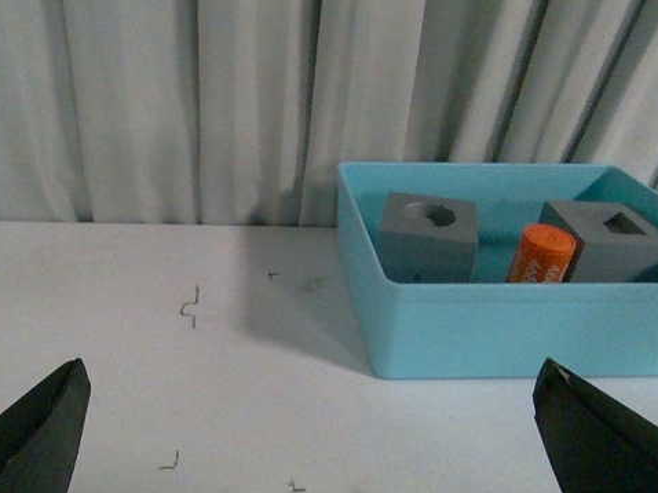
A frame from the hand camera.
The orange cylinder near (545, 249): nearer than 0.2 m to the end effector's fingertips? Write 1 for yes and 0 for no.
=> 0
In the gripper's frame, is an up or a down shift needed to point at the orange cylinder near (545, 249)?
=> down
